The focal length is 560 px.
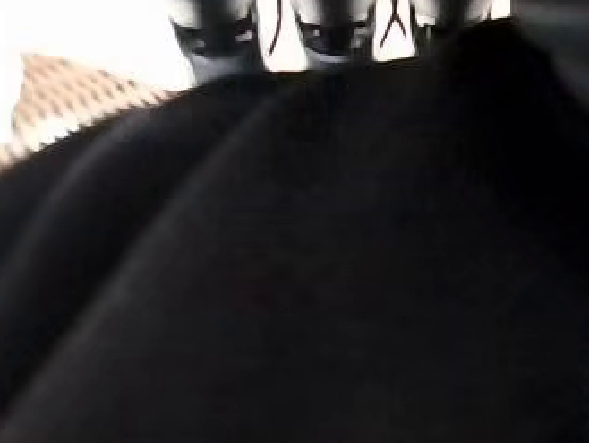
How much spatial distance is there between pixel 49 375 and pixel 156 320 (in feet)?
0.046

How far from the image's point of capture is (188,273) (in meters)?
0.069

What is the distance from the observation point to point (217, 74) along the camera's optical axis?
0.102m

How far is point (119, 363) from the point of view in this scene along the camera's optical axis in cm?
6.3

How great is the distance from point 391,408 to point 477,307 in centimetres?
1.5

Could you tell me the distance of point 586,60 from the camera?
0.199 feet

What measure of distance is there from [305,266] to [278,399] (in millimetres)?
17

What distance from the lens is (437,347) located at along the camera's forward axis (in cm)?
5.8

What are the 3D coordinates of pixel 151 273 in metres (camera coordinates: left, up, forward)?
(0.017, -0.006, 0.069)

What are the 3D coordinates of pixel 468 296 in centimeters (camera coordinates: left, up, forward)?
(-2.0, -0.8, 6.1)

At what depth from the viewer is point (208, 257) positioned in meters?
0.070

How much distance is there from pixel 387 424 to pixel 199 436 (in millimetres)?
20

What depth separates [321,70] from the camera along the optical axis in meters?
0.090

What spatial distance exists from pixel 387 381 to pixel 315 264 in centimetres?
1.8

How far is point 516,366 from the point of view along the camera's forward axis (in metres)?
0.056

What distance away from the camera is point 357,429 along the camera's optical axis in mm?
54

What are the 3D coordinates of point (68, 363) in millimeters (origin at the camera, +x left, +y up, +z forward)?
(25, -16, 66)
